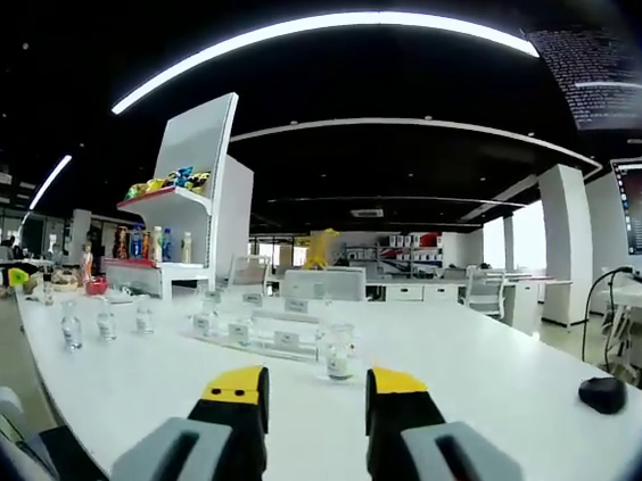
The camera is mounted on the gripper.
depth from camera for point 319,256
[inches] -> Around 110.4 inches.
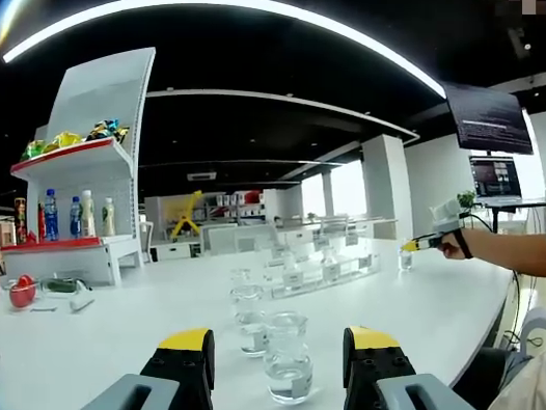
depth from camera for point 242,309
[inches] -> Around 10.0 inches.
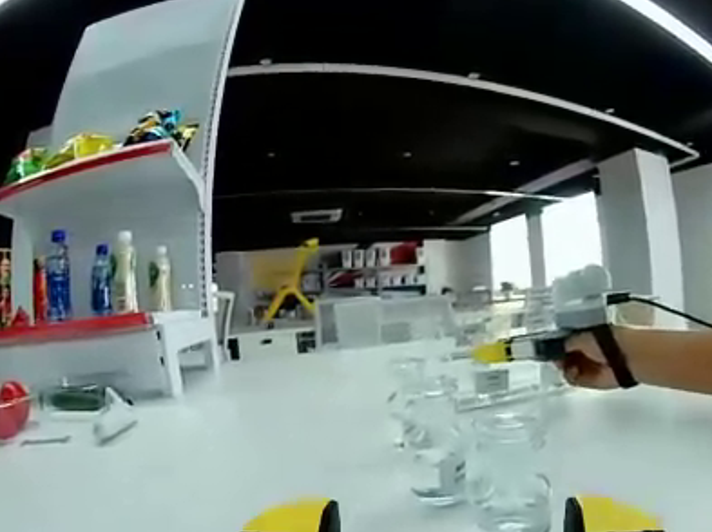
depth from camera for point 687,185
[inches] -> Around 157.7 inches.
